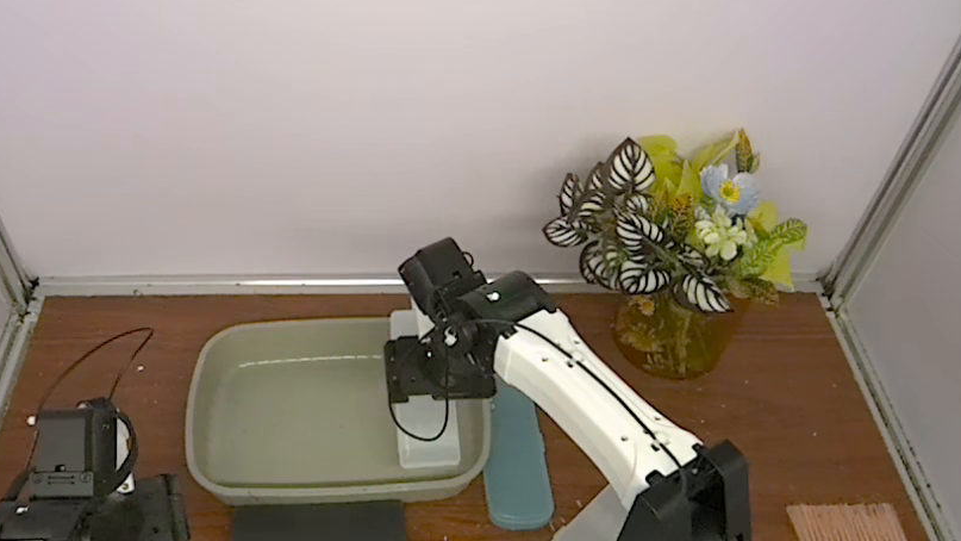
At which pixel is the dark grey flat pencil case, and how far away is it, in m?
(306, 534), 0.987 m
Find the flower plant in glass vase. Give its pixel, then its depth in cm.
(685, 252), 92.1 cm
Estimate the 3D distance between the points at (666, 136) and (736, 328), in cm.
26.0
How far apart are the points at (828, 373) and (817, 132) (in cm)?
31.5
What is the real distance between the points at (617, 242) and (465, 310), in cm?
28.4
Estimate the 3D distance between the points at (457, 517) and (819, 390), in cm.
53.0
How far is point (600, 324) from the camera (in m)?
1.187
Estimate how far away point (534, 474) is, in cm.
102.1
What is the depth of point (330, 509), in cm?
99.7
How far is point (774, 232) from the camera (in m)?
0.949
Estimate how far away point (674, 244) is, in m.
0.926
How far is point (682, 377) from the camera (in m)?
1.117
